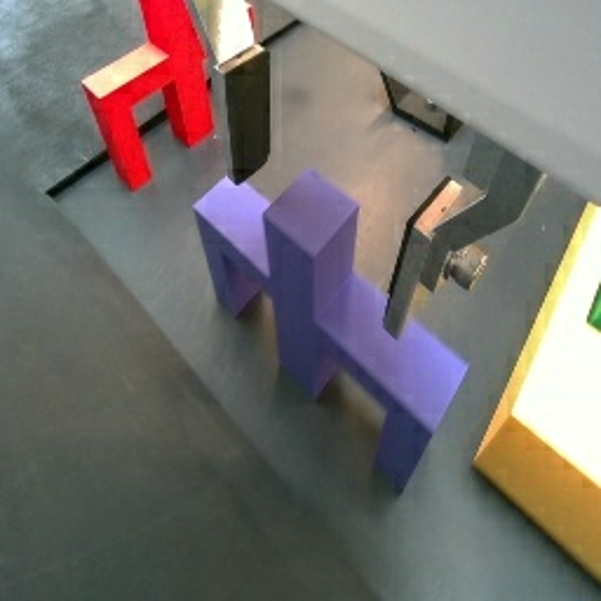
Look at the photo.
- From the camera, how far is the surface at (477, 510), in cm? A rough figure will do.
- The depth of the surface at (477, 510) is 19 cm.
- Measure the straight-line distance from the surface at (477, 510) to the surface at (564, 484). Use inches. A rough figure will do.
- In the real scene, the surface at (477, 510) and the surface at (564, 484) are separated by 2 in, point to point.
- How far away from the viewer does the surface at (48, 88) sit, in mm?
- The surface at (48, 88) is at a depth of 319 mm.
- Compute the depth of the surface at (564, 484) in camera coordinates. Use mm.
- In camera coordinates, the surface at (564, 484) has a depth of 160 mm.
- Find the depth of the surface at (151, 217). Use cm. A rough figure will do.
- The depth of the surface at (151, 217) is 31 cm.
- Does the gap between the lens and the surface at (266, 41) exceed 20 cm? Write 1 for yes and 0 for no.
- 1
